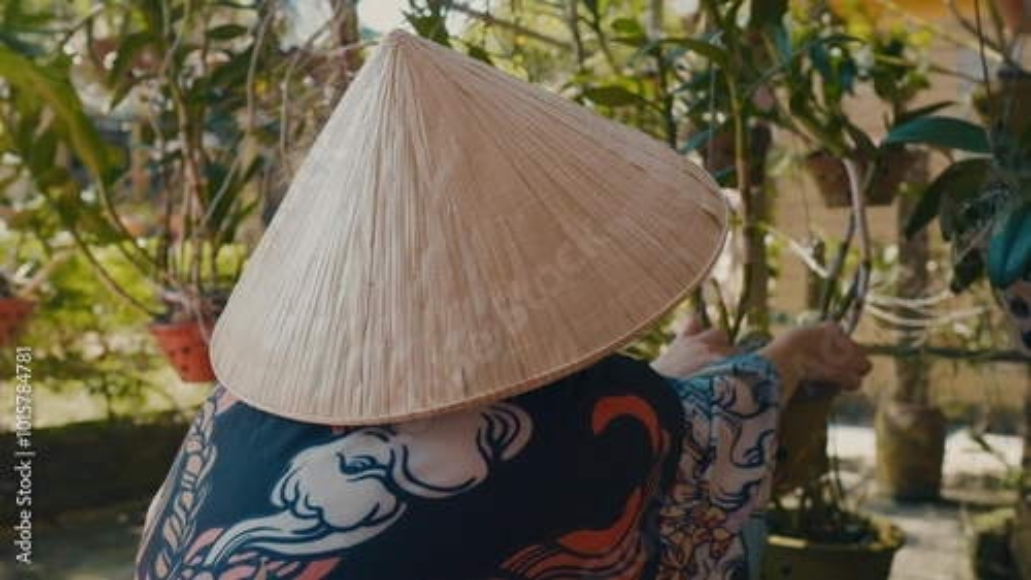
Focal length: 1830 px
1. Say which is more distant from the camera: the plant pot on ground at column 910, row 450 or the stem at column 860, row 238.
The plant pot on ground.
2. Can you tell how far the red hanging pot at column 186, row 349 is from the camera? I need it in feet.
Approximately 8.6 ft.
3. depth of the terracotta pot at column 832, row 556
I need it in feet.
Approximately 8.4 ft.
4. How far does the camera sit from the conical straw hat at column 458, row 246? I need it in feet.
Approximately 5.2 ft.
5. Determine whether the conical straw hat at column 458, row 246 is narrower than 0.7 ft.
No.
